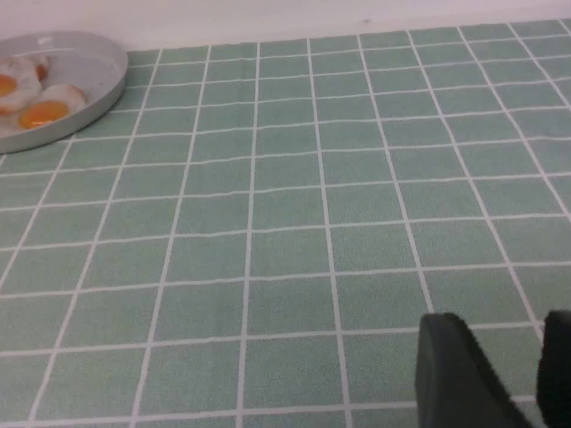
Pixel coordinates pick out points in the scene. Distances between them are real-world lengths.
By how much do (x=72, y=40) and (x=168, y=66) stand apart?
0.109 m

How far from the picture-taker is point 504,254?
307mm

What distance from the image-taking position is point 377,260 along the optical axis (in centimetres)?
31.1

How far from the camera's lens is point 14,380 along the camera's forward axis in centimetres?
26.9

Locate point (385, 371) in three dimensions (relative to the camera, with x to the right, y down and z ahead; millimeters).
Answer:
(48, 75, 257)

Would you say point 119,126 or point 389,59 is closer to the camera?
point 119,126

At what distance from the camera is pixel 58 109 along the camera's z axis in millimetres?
457

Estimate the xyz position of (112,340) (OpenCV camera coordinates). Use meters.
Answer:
(-0.091, 0.067, 0.282)

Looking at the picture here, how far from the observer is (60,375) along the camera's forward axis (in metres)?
0.269

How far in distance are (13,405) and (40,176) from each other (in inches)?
7.55

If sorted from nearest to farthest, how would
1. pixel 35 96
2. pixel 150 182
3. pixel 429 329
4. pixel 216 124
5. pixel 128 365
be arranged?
pixel 429 329, pixel 128 365, pixel 150 182, pixel 216 124, pixel 35 96

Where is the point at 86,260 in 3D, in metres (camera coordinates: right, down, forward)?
(-0.121, 0.029, 0.329)

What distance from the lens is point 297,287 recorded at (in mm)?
300

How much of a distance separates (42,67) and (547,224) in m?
0.464

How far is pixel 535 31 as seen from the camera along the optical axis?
1.701 ft

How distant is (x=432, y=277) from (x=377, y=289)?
0.032 metres

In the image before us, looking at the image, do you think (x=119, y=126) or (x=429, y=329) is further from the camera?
(x=119, y=126)

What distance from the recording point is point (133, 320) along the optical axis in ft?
0.958

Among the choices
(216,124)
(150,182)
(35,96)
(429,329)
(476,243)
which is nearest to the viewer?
(429,329)

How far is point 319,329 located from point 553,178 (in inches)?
7.62

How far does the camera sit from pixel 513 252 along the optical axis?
0.309 m

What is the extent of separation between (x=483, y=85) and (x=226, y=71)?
0.226 metres

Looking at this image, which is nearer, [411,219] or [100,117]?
[411,219]
